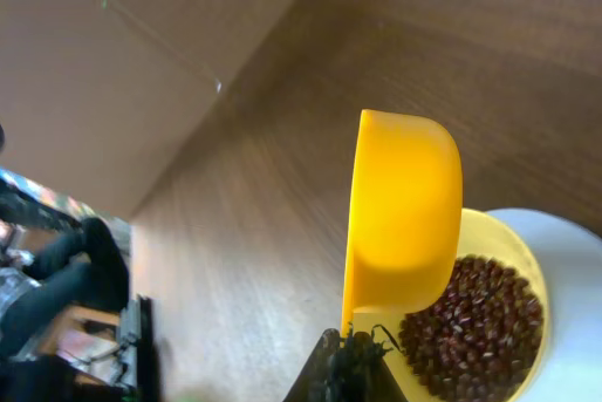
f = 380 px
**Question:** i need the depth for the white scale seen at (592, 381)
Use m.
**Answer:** about 0.185 meters

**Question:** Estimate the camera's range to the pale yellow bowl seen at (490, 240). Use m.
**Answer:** about 0.225 meters

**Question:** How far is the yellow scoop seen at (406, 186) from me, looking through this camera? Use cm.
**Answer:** about 9.5 centimeters

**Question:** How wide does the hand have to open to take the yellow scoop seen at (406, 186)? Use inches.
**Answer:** about 1.1 inches

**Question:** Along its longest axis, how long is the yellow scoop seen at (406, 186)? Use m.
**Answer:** about 0.055 meters

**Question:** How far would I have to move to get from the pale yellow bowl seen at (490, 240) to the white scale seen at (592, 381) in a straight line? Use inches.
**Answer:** about 3.4 inches

